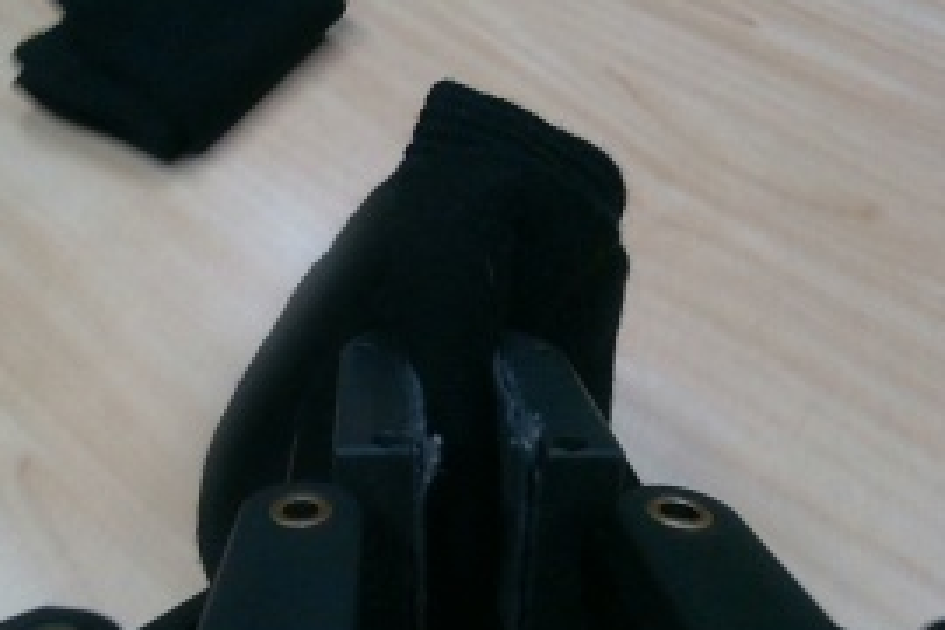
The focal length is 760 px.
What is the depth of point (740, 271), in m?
0.218
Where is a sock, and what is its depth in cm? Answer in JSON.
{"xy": [477, 250], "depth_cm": 8.5}
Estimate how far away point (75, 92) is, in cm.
24.3
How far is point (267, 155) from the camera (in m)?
0.249
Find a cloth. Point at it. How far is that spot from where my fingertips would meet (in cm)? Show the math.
Where the fingertips would meet: at (429, 404), depth ≈ 11.2 cm
Cloth: at (194, 15), depth ≈ 24.9 cm
Forward = object depth - fingertip depth = 24.9 - 11.2 = 13.7 cm
Right of the fingertips ≈ -6.7 cm
Down from the fingertips ≈ -12.0 cm
Straight-line distance = sqrt(forward^2 + right^2 + down^2) = sqrt(13.7^2 + (-6.7)^2 + (-12.0)^2) = 19.4 cm
